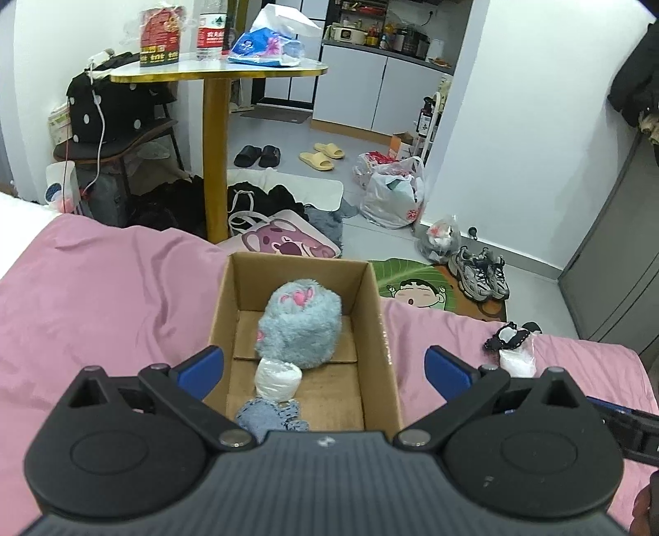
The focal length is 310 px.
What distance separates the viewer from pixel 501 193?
3.720ft

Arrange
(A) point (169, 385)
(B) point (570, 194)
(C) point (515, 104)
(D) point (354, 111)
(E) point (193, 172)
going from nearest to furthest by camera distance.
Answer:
(A) point (169, 385) → (C) point (515, 104) → (B) point (570, 194) → (E) point (193, 172) → (D) point (354, 111)

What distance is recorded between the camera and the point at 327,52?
70.69 inches

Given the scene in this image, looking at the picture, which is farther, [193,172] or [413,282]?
[193,172]

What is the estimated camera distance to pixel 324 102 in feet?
6.814

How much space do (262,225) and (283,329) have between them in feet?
2.688

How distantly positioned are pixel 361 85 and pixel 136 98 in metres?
1.657

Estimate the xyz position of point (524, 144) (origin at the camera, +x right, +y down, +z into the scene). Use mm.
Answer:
(804, -531, 960)

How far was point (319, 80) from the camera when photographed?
1.960 meters

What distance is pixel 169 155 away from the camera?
47.37 inches

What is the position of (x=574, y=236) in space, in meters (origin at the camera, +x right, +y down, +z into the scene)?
(1.245, -0.200, 1.146)

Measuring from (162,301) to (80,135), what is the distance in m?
0.957

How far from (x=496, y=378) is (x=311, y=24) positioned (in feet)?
2.270

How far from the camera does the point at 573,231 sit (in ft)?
3.710

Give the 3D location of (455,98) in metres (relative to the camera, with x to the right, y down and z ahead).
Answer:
(0.528, -0.718, 1.009)

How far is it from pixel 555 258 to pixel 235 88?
2.826 metres

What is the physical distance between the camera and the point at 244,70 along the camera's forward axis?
435mm

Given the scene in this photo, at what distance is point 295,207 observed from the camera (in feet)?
4.011

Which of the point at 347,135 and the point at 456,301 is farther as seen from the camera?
the point at 347,135

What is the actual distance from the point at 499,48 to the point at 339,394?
120.8 centimetres

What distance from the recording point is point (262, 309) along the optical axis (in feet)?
1.188

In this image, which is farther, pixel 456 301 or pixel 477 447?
pixel 456 301

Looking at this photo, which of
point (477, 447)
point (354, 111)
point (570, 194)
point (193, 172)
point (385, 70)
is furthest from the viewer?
point (354, 111)
